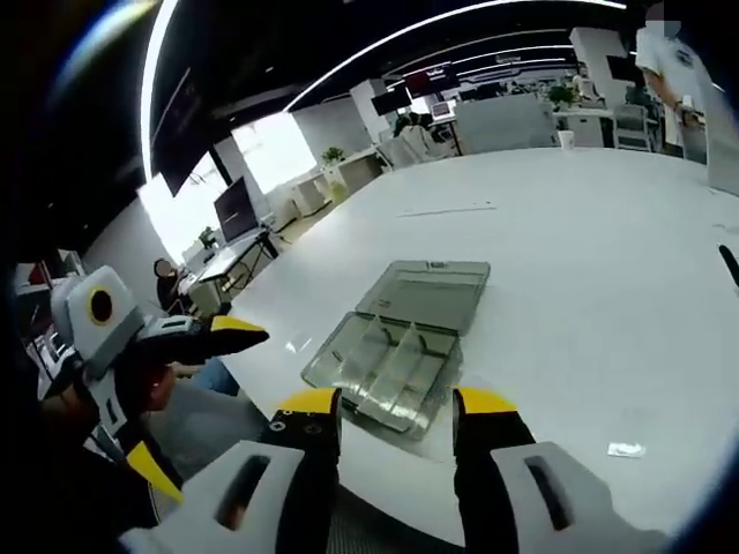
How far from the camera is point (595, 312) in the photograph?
0.216 metres

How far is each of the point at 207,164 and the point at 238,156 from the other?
0.760m

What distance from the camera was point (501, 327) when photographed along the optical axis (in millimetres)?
271

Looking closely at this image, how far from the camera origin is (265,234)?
856 mm

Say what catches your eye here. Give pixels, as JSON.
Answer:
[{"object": "small white scrap", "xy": [626, 449]}]

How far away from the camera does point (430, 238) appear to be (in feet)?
1.665

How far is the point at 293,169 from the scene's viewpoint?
459.6 centimetres

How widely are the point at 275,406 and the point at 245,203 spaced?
82.2 centimetres

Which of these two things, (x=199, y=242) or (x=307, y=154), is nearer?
(x=199, y=242)

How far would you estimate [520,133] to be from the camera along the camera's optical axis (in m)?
0.889

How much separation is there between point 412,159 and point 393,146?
0.766ft

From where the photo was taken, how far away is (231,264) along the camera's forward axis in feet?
2.395

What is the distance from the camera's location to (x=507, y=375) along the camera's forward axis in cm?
22.0

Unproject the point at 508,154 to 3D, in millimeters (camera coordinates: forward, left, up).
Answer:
(838, -504, 539)

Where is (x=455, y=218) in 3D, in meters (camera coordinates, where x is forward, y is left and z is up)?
(0.534, -0.153, 0.145)

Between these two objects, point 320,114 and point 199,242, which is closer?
point 199,242

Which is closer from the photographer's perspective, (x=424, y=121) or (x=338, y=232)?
(x=338, y=232)

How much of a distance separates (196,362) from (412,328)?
0.223 meters
